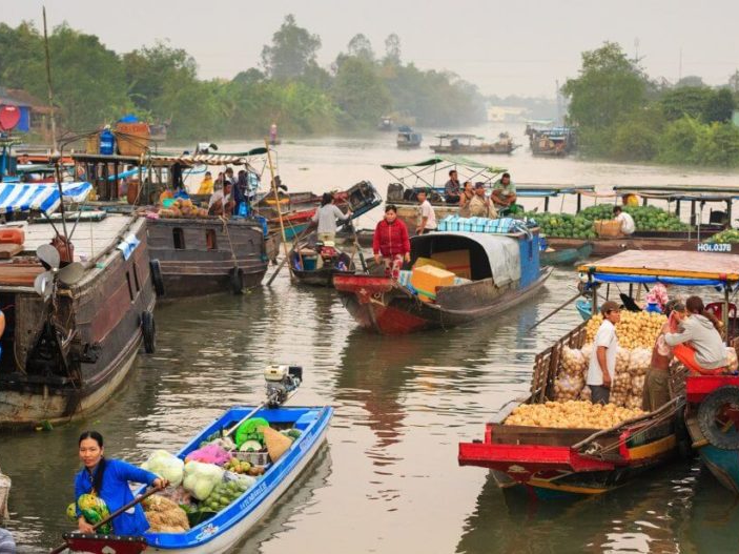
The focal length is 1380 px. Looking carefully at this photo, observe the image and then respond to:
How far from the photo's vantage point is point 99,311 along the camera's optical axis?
49.6 ft

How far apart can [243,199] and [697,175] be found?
146 ft

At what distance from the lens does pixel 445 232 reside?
69.3ft

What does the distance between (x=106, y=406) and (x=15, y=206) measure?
8.03ft

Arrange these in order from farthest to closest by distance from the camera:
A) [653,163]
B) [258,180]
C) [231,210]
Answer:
1. [653,163]
2. [258,180]
3. [231,210]

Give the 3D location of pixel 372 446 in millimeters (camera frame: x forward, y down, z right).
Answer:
(14315, 1751, 33)

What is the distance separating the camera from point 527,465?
36.7 ft

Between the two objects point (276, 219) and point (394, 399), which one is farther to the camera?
point (276, 219)

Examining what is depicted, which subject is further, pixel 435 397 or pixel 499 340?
pixel 499 340

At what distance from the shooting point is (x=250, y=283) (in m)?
25.0

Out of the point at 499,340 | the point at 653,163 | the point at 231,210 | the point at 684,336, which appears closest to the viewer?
the point at 684,336

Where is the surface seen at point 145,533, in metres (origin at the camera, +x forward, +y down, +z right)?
(9.35, 1.73, -1.51)

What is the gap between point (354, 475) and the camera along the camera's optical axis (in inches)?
519

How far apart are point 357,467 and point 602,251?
656 inches

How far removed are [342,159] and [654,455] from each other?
2593 inches

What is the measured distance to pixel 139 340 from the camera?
18.0 metres

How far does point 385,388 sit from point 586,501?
552cm

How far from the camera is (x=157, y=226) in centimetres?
2253

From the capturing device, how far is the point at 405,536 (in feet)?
37.7

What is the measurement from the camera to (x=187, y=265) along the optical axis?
23319 millimetres

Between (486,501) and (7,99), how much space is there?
55510mm

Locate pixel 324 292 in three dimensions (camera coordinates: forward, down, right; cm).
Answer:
(2504, 29, -82)

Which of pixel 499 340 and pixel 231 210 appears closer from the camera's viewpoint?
pixel 499 340
